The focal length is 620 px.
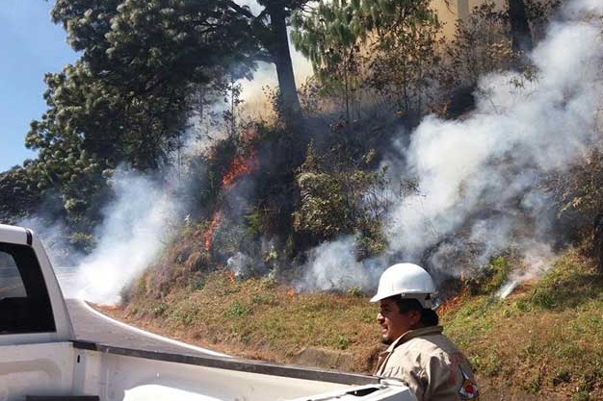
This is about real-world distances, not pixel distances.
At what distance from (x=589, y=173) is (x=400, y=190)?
155 inches

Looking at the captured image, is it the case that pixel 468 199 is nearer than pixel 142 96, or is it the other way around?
pixel 468 199

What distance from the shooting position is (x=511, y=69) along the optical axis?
39.8 ft

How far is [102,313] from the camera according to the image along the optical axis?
1724 centimetres

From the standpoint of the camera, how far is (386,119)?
14681mm

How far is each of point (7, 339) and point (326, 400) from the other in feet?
6.53

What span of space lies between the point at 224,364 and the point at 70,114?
18.5m

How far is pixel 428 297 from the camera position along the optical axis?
100 inches

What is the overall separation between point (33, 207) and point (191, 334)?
2515cm

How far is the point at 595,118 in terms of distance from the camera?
9.47 metres

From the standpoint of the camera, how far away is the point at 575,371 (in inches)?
229

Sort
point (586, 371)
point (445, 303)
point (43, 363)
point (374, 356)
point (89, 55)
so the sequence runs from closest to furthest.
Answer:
1. point (43, 363)
2. point (586, 371)
3. point (374, 356)
4. point (445, 303)
5. point (89, 55)

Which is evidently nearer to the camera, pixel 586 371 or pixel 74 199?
pixel 586 371

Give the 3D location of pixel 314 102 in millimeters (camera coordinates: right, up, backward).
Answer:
(382, 2887, -18139)

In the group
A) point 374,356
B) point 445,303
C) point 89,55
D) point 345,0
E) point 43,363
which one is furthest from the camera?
point 89,55

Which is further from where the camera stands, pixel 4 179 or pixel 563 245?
pixel 4 179

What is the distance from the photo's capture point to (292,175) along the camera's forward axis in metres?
15.8

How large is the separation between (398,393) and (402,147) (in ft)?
37.0

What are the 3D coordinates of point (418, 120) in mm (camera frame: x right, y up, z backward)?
(2584, 1765, -13628)

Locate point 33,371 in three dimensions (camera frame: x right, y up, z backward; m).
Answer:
(-1.43, -0.91, -3.28)

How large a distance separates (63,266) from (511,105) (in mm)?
24421

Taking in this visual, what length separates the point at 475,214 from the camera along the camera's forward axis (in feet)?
34.2

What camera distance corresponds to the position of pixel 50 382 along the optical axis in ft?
11.0
